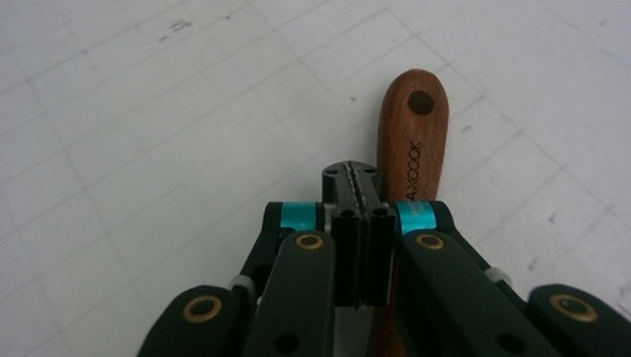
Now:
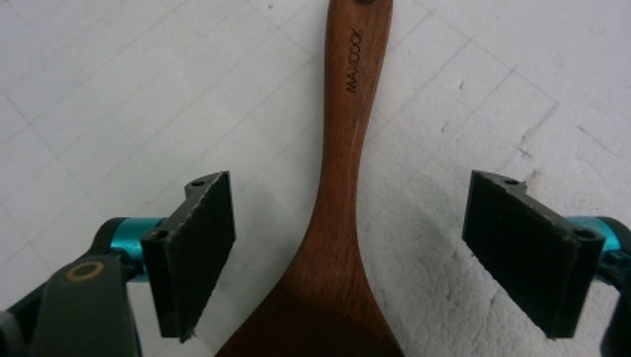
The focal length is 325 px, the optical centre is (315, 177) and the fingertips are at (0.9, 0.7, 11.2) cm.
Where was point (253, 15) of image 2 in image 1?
[335, 105]
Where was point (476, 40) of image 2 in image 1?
[568, 169]
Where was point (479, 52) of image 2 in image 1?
[572, 184]
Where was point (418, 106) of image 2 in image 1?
[504, 235]
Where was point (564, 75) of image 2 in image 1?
out of view
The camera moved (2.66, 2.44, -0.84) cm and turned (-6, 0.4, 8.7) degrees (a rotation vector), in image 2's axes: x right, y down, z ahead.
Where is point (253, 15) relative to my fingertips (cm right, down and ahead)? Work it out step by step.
In image 1: (335, 105)
Lens distortion: small
Without the rotation = (335, 105) rotated by (6, -0.4, -8.7) degrees = (319, 66)
Parallax in x = 319 - 253 = 66 px
Pixels from centre = 319 - 315 = 4 px
Depth = (focal length * move right - pixels from centre * move ahead) / parallax = (325 * 2.66 - 4 * (-0.84)) / 66 = (864.5 - (-3.36)) / 66 = 867.86 / 66 = 13.1 cm
Right of the camera = (x - centre x) * depth / focal length = (253 - 315) * 13.1 / 325 = -2.5 cm
Down from the camera = (y - centre y) * depth / focal length = (15 - 177) * 13.1 / 325 = -6.5 cm
Offset = (right, down, depth) - fingertips = (-2.5, -6.5, 13.1) - (0.9, 0.7, 11.2) = (-3.4, -7.2, 1.9) cm
Would closing now pinch that exact spot? no
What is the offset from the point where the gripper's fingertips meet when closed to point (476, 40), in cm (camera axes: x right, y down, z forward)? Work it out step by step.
In image 1: (568, 169)
Lens distortion: small
Without the rotation = (568, 169) rotated by (6, -0.4, -8.7) degrees = (561, 96)
Parallax in x = 561 - 476 = 85 px
Pixels from centre = 561 - 315 = 246 px
Depth = (focal length * move right - pixels from centre * move ahead) / parallax = (325 * 2.66 - 246 * (-0.84)) / 85 = (864.5 - (-206.64)) / 85 = 1071.14 / 85 = 12.6 cm
Right of the camera = (x - centre x) * depth / focal length = (476 - 315) * 12.6 / 325 = 6.2 cm
Down from the camera = (y - centre y) * depth / focal length = (40 - 177) * 12.6 / 325 = -5.3 cm
Offset = (right, down, depth) - fingertips = (6.2, -5.3, 12.6) - (0.9, 0.7, 11.2) = (5.3, -6.0, 1.4) cm
Would closing now pinch that exact spot? no
